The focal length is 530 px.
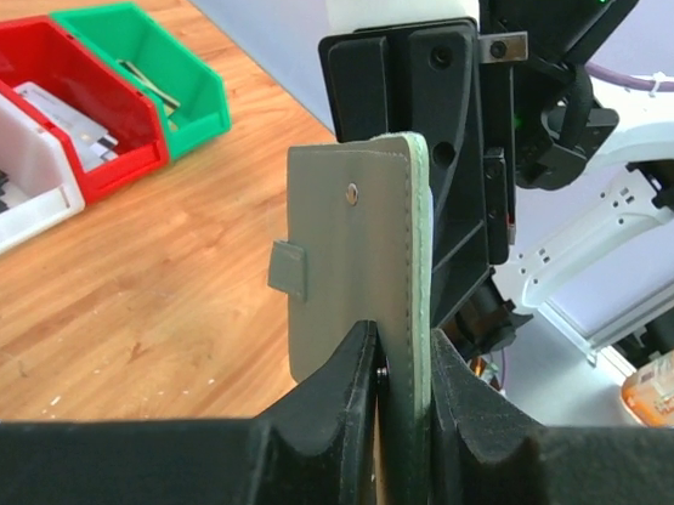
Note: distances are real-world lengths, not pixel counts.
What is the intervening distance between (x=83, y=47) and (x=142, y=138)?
104 mm

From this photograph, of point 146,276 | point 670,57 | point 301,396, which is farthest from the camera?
point 670,57

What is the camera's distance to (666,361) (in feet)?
2.587

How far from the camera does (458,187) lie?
0.667 feet

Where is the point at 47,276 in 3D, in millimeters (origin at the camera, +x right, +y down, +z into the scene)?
(-254, 22, 500)

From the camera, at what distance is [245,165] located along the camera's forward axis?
0.724 m

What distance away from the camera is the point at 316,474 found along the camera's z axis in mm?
44

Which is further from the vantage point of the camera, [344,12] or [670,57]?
[670,57]

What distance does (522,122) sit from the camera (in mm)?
285

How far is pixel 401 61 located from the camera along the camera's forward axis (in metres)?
0.187

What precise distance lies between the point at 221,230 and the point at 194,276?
79 mm

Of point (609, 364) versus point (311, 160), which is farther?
point (609, 364)

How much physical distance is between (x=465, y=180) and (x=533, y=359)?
675mm

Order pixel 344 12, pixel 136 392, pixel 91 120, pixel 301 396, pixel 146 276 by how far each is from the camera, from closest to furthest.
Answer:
pixel 301 396 < pixel 344 12 < pixel 136 392 < pixel 146 276 < pixel 91 120

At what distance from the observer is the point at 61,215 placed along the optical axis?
0.507 meters

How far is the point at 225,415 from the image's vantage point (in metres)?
0.496

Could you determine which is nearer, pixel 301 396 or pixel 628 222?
pixel 301 396

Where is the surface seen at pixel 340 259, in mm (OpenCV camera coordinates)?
(1, 2, 153)

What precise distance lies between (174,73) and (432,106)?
1.937ft

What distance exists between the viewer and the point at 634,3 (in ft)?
0.769

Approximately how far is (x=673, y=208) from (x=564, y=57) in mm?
301

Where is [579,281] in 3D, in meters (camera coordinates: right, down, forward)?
(0.421, 0.049, 0.863)

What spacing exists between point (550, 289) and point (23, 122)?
0.531 meters
